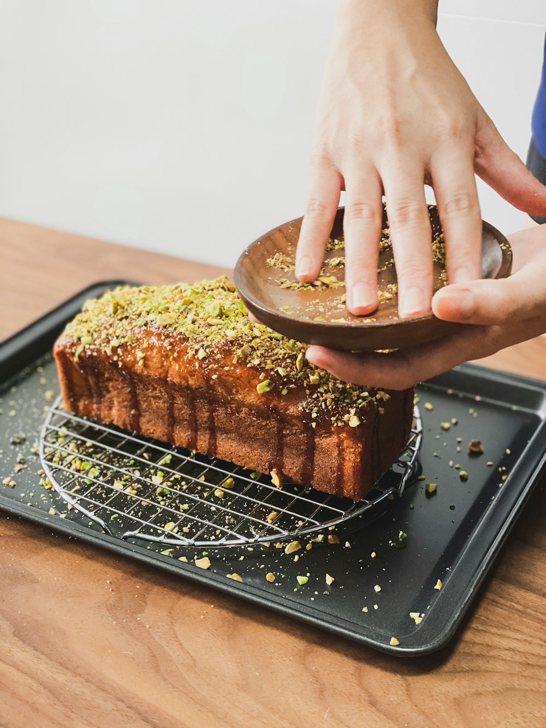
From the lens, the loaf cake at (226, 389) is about 53.4 cm away.
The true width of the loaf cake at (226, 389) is 7.1 cm.
